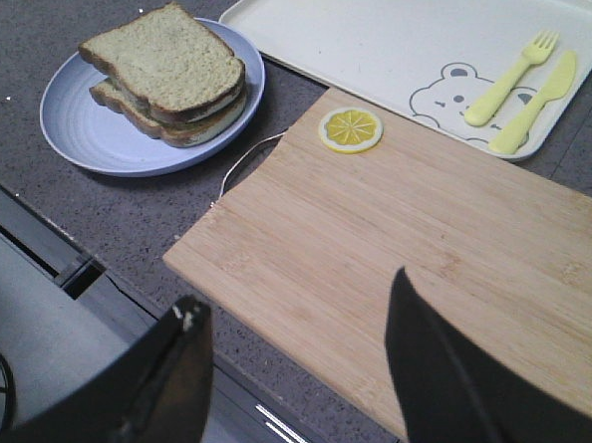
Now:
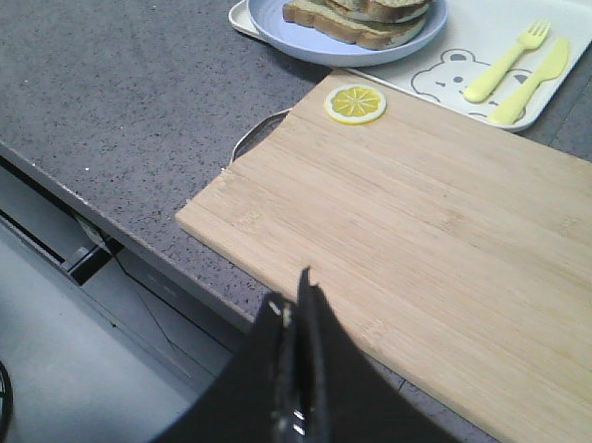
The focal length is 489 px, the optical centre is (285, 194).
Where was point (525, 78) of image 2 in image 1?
[530, 97]
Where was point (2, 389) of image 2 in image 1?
[5, 385]
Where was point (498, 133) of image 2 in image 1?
[499, 165]
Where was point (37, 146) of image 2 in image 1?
[20, 174]
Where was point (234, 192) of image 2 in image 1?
[224, 230]
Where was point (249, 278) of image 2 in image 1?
[239, 325]
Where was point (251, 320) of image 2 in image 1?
[242, 371]
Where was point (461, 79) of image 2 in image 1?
[462, 98]
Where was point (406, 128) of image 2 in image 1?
[403, 158]
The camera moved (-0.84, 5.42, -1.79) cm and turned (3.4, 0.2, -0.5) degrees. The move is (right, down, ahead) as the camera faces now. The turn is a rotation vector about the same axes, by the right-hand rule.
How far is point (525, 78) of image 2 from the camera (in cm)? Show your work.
Match in image 1: (530, 97)
Lens distortion: small
Without the rotation = (530, 97) rotated by (-3.4, -0.2, 0.5) degrees = (526, 129)
Disparity in y = 129 − 78 = 51 px
Pixels from centre = 129 − 194 = -65 px
Depth = (focal length × move down − pixels from centre × move ahead) / disparity = (489 × 5.42 − (-65) × (-1.79)) / 51 = (2650.38 − 116.35) / 51 = 2534.03 / 51 = 49.7 cm
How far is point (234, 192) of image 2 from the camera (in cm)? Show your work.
Match in image 1: (224, 230)
Lens distortion: small
Without the rotation = (224, 230) rotated by (-3.4, -0.2, 0.5) degrees = (221, 259)
Disparity in y = 259 − 192 = 67 px
Pixels from centre = 259 − 194 = 65 px
Depth = (focal length × move down − pixels from centre × move ahead) / disparity = (489 × 5.42 − 65 × (-1.79)) / 67 = (2650.38 − (-116.35)) / 67 = 2766.73 / 67 = 41.3 cm
